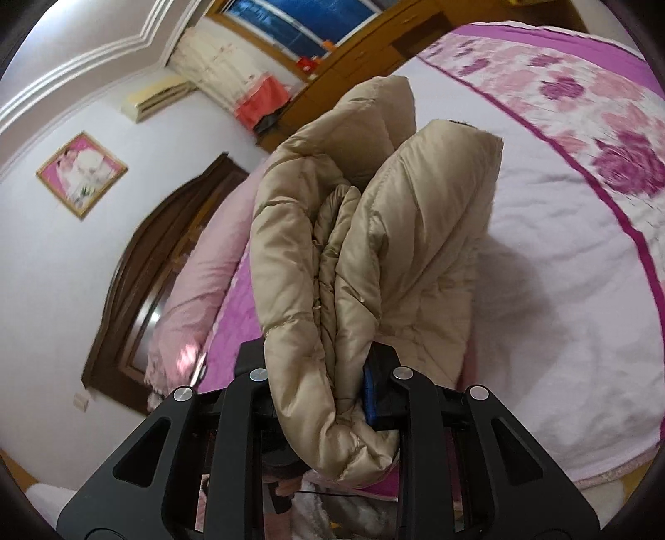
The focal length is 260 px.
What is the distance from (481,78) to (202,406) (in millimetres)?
742

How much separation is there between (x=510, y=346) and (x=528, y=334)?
2.1 cm

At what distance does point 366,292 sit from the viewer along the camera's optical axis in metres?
0.093

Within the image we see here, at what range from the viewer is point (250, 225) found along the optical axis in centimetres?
126.8

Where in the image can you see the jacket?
(366, 233)

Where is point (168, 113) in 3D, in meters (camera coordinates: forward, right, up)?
(1.715, -1.514, 1.436)

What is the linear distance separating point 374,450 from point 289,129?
2.602m

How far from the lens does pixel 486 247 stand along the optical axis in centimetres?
25.2

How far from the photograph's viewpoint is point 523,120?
0.880ft

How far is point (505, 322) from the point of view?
193 mm

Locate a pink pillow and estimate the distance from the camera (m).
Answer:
[195,283], 1.002 m

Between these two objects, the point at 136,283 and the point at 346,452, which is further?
the point at 136,283

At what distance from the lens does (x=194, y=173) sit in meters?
1.782

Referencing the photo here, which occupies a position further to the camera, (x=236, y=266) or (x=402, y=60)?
(x=402, y=60)

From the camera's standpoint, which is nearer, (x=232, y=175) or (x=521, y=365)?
(x=521, y=365)

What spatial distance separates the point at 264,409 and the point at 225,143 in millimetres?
2595

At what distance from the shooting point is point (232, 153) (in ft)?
7.051

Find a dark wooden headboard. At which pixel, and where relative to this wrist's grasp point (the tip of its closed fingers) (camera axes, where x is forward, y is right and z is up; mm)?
(137, 266), offset (1085, -1160, 29)

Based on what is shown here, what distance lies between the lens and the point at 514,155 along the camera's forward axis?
0.869 feet

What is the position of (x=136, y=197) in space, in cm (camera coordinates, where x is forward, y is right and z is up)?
(136.7, -136.7, 48.2)
